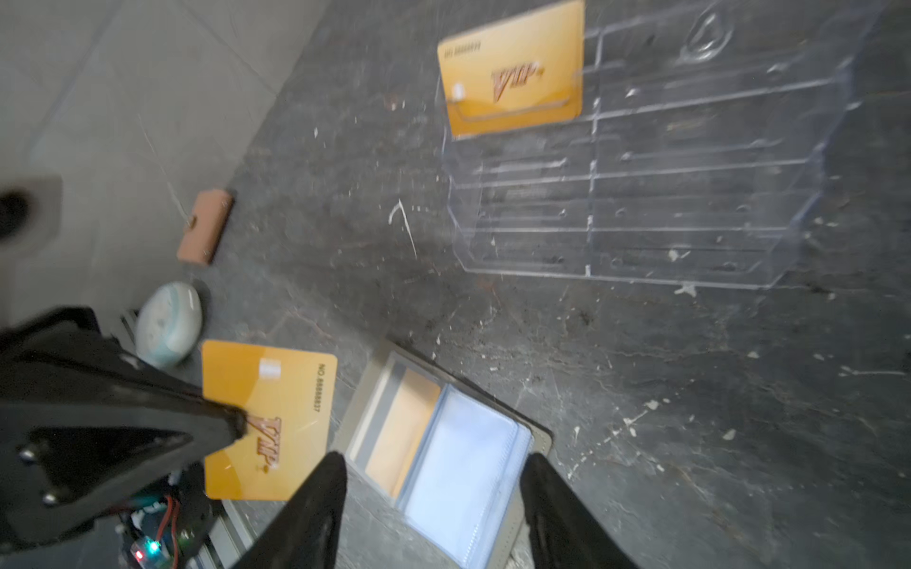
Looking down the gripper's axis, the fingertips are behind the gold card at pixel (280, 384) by 5 cm.
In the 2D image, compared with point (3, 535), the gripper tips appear higher.
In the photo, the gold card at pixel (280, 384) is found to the left of the gripper.
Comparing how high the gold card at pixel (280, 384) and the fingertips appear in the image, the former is higher.
